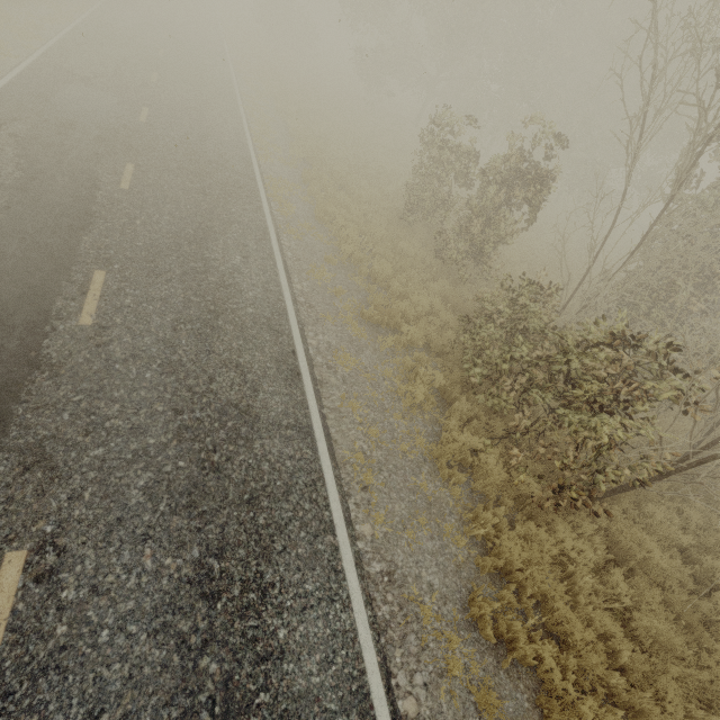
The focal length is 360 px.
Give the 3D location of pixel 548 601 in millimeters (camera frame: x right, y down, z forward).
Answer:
(2775, 3553, 5301)

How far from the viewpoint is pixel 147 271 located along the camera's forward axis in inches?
287

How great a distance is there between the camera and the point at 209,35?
86.5 ft

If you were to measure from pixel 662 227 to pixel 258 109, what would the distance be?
18.4 m

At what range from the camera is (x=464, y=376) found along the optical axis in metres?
8.09

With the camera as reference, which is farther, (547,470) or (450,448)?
(547,470)

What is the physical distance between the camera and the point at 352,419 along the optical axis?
690 centimetres

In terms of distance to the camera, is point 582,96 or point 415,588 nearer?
point 415,588

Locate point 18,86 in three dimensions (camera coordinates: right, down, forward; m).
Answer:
(-10.35, -8.30, 10.91)

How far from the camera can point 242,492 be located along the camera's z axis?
5.02m

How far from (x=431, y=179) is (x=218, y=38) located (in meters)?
25.6

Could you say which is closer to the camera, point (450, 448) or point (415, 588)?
point (415, 588)

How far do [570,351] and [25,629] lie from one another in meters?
7.76

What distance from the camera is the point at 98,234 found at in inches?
295

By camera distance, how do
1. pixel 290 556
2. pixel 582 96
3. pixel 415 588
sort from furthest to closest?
1. pixel 582 96
2. pixel 415 588
3. pixel 290 556

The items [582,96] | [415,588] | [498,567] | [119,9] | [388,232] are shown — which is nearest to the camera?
[415,588]

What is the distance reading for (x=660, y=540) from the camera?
7742mm

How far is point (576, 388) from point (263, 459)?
16.8 feet

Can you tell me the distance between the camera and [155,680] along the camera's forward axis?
3492 millimetres

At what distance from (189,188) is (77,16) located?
59.6 feet

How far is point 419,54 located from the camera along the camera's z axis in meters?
29.6
